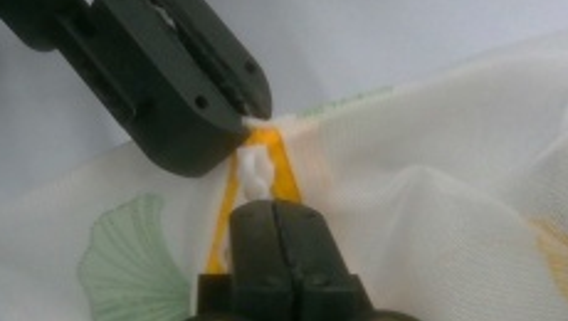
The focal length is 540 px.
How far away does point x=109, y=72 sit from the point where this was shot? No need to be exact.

Estimated at 5 inches.

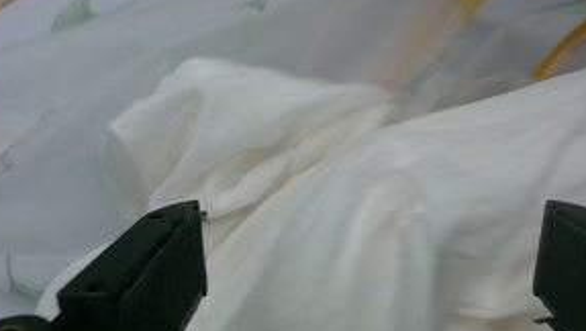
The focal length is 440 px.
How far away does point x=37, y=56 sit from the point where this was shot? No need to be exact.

Estimated at 14 inches.

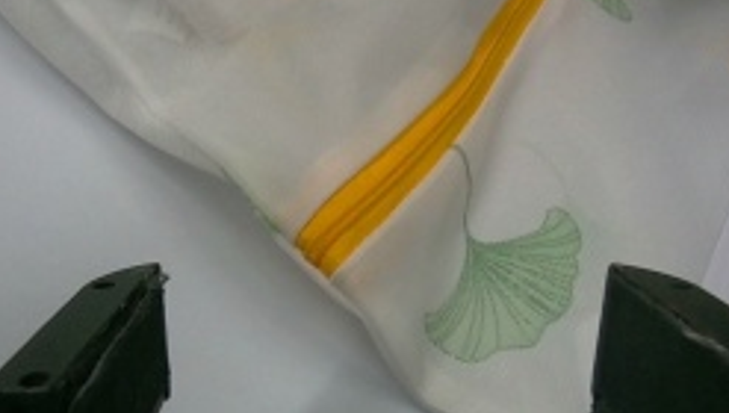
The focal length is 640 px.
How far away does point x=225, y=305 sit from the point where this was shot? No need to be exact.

Estimated at 6 inches.

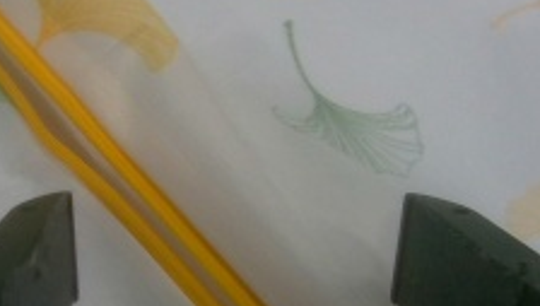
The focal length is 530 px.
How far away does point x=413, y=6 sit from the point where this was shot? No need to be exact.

Estimated at 8 inches.

